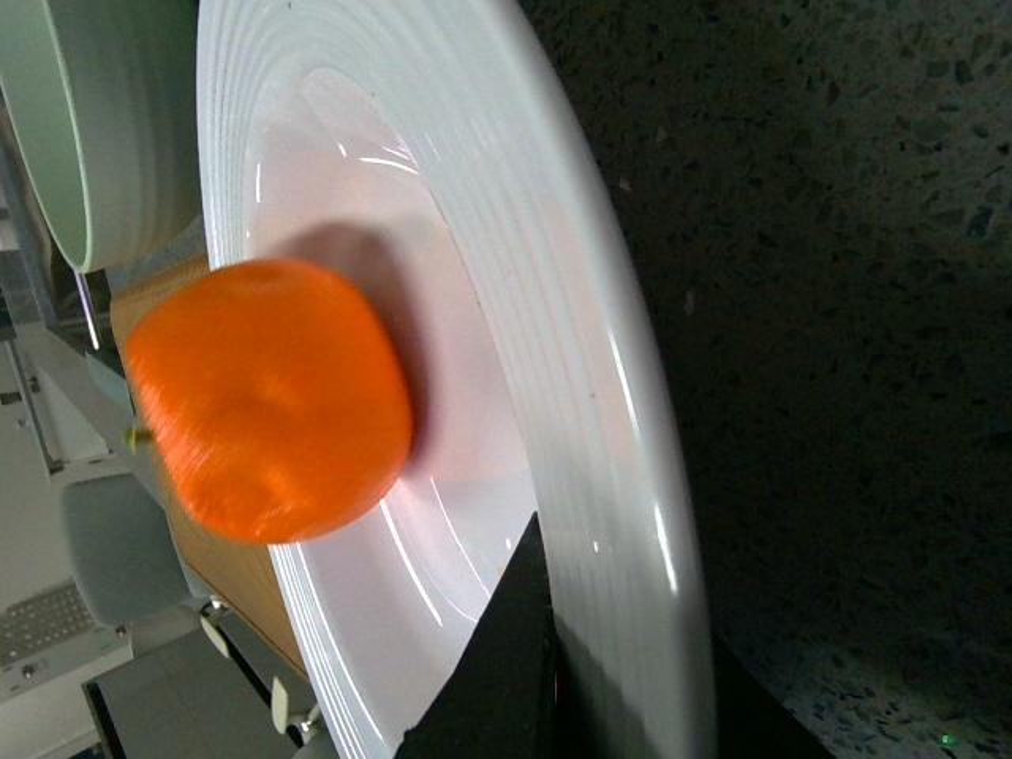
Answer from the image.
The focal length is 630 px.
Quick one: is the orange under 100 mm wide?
Yes

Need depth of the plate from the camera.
Around 63 mm

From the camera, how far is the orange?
Around 130 mm

